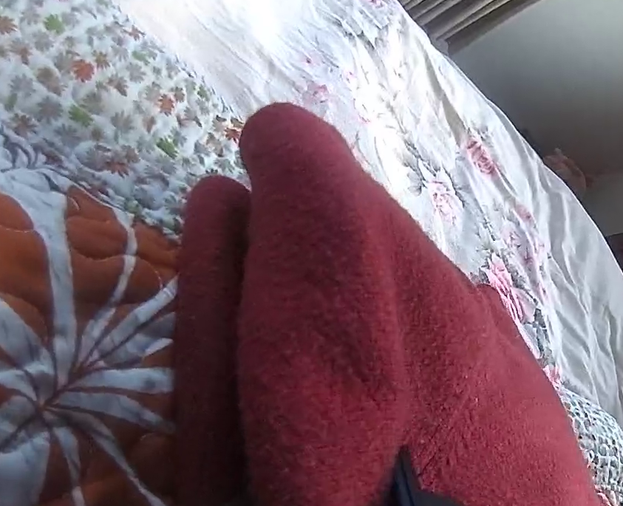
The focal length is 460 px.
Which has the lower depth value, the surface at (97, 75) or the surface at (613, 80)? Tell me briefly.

It's the surface at (97, 75).

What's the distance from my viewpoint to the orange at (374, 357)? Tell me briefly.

I can't tell, because I don't see any orange.

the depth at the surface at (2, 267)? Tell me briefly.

Maybe 0.103 meters.

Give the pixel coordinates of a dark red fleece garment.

(333, 322)

